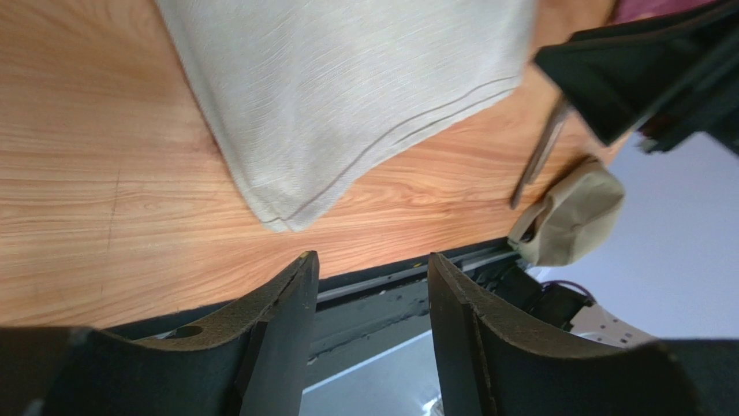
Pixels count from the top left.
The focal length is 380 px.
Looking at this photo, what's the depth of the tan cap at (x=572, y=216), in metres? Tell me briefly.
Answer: In camera coordinates, the tan cap at (x=572, y=216) has a depth of 0.566 m.
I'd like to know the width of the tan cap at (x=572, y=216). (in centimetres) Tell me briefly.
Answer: The real-world width of the tan cap at (x=572, y=216) is close to 17.9 cm.
